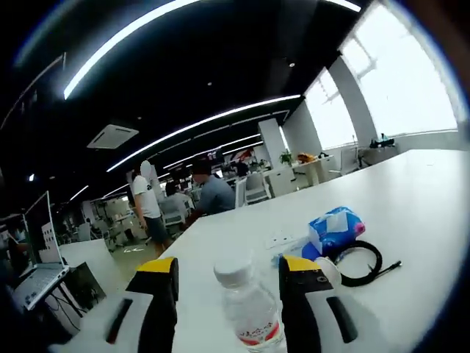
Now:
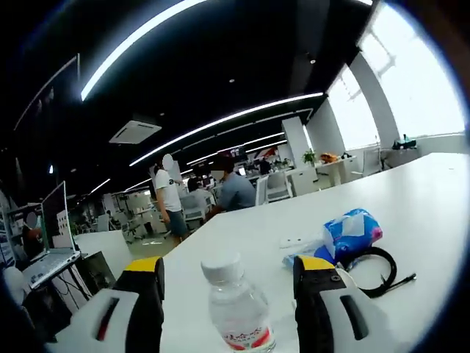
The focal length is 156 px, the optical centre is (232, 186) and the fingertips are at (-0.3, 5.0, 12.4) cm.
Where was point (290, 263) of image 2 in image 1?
[277, 262]
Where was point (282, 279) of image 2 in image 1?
[273, 277]
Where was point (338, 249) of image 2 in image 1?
[324, 245]
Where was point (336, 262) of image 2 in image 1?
[324, 257]
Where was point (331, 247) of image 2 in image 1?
[317, 243]
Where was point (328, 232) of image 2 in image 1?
[314, 230]
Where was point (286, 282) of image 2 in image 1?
[277, 279]
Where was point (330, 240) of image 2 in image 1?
[315, 237]
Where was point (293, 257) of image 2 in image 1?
[279, 257]
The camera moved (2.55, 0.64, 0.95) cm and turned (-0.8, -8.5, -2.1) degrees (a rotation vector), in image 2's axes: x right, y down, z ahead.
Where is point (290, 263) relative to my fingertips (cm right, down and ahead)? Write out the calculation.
Match in image 1: (277, 262)
Lens distortion: too large to triangulate
Estimated depth: about 29.8 cm
Right of the camera: about 12.8 cm
Down from the camera: about 17.0 cm
From the fingertips = (right, down, depth) - fingertips = (12.8, 17.0, 29.8) - (-0.3, 5.0, 12.4) = (13.1, 12.0, 17.4) cm
Between the fingers? no
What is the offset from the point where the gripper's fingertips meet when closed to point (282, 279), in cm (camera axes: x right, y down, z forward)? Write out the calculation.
Match in image 1: (273, 277)
Lens distortion: too large to triangulate
Estimated depth: about 27.9 cm
Right of the camera: about 10.7 cm
Down from the camera: about 19.9 cm
From the fingertips = (right, down, depth) - fingertips = (10.7, 19.9, 27.9) - (-0.3, 5.0, 12.4) = (11.0, 14.9, 15.5) cm
Between the fingers? no
